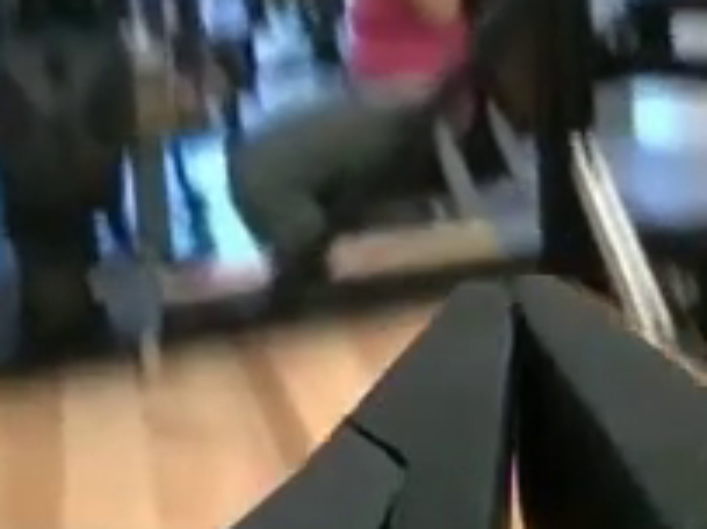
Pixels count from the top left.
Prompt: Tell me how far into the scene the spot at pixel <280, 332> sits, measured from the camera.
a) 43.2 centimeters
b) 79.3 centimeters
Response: b) 79.3 centimeters

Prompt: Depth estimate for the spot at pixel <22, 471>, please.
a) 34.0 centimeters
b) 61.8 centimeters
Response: b) 61.8 centimeters

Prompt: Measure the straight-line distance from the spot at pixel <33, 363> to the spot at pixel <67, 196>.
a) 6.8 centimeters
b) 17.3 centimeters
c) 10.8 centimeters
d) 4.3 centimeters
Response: c) 10.8 centimeters

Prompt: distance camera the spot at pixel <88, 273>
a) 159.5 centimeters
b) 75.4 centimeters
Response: b) 75.4 centimeters

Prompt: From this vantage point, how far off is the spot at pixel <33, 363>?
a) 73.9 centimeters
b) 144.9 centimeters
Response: a) 73.9 centimeters

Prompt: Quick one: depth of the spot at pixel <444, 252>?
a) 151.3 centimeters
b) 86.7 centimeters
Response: b) 86.7 centimeters

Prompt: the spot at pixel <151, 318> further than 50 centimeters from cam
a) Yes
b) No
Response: a) Yes

